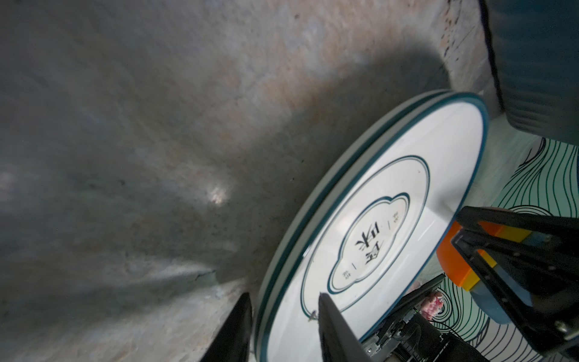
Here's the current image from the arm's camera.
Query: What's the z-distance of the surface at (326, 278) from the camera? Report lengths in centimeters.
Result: around 13.4 cm
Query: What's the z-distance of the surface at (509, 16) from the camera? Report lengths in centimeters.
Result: around 10.9 cm
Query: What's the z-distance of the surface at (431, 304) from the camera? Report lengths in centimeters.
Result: around 51.7 cm
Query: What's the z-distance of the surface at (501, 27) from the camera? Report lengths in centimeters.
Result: around 11.8 cm
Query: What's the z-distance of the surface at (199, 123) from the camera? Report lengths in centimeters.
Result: around 6.4 cm
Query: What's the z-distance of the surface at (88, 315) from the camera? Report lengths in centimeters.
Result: around 7.0 cm
